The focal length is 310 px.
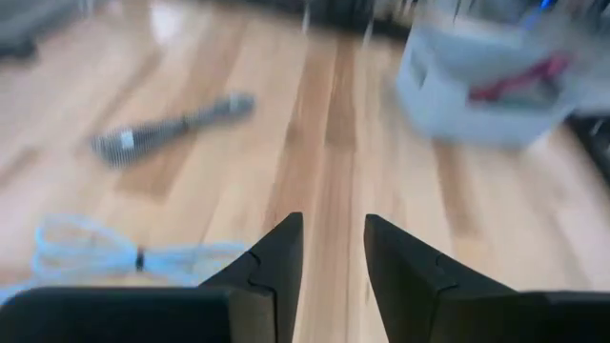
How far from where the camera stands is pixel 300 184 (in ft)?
1.004

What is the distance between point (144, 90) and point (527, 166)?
1.540 feet

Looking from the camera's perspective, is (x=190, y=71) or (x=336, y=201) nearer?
(x=336, y=201)

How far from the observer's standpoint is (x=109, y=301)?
0.119ft

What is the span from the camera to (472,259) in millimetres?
284

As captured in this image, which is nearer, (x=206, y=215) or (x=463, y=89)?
(x=206, y=215)

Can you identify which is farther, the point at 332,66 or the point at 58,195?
the point at 332,66

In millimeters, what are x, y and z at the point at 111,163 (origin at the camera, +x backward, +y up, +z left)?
(-284, 9, 177)

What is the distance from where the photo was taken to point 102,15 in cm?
44.8

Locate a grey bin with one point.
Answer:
(496, 81)

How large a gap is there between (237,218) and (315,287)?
8.7 cm

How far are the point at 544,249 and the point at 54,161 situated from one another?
46.7 centimetres

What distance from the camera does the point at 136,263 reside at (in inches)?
9.09

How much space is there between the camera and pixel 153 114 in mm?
334

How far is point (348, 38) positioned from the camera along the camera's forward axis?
53.5 centimetres

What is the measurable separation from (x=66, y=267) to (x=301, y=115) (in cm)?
26.4

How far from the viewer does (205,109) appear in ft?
1.159

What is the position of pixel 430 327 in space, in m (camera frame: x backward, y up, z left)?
(-0.063, -0.031, -0.025)
